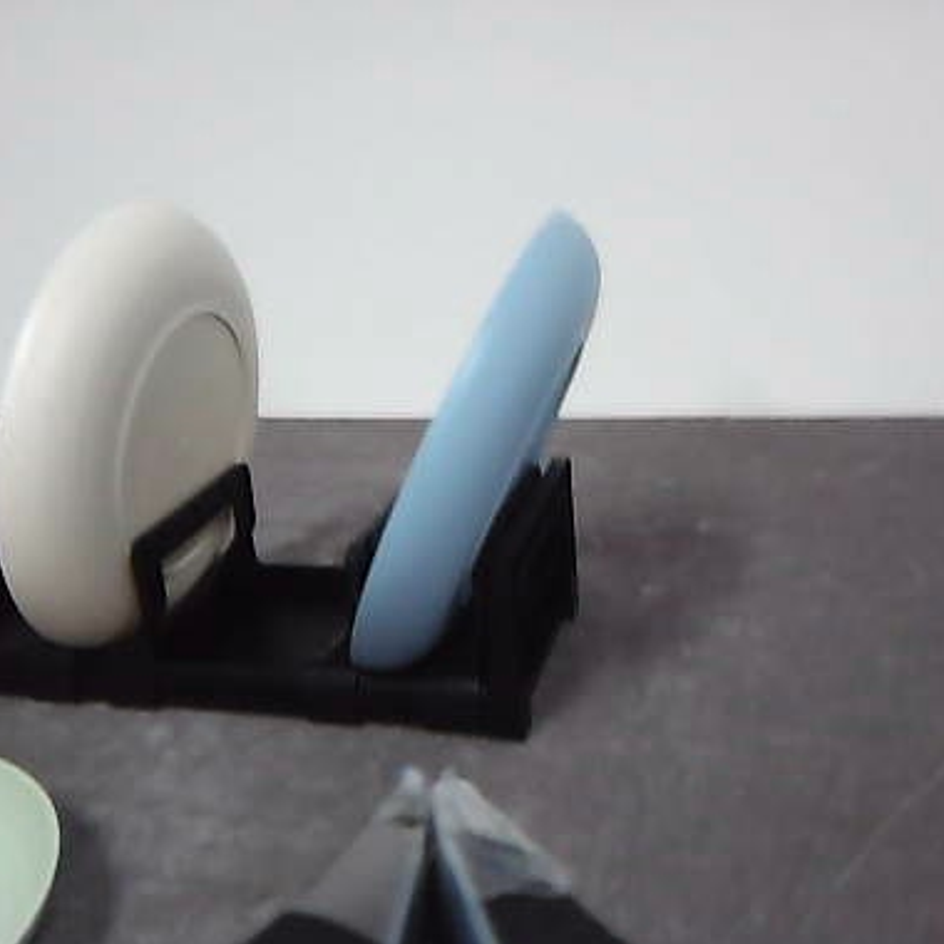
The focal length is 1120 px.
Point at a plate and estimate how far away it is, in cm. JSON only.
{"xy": [127, 408], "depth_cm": 43.2}
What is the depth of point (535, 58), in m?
0.707
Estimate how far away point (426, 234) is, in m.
0.772
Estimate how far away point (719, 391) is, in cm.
75.8
